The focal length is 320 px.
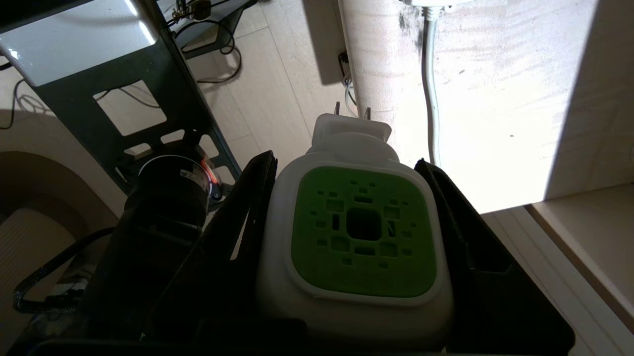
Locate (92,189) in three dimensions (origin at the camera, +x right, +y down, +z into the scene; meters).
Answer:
(-0.813, 0.037, 1.136)

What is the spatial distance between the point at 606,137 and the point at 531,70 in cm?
13.4

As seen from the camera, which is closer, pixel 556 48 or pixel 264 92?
pixel 556 48

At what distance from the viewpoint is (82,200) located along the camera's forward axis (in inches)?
44.67

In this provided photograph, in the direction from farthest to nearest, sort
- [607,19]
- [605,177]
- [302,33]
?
1. [302,33]
2. [605,177]
3. [607,19]

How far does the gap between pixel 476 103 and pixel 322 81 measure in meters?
0.72

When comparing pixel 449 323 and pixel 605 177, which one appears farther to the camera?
pixel 605 177

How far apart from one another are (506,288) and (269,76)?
3.146ft

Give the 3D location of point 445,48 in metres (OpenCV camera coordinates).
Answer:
(0.109, -0.112, 0.272)

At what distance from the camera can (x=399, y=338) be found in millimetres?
72

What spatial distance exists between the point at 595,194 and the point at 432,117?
24.9 centimetres

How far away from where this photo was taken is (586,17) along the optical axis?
10.44 inches

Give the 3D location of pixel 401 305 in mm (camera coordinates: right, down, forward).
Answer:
(19, 29, 73)

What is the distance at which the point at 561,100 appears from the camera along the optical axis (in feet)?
1.01

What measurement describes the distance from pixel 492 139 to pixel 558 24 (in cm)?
11.2

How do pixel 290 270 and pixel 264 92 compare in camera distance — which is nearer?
pixel 290 270

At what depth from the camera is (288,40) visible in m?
0.90

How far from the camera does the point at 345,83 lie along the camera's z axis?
981 millimetres

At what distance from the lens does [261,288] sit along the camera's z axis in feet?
0.25

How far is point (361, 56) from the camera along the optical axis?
282 mm

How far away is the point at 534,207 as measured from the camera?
386 millimetres

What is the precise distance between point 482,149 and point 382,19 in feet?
0.57

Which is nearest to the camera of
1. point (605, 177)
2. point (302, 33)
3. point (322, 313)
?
point (322, 313)
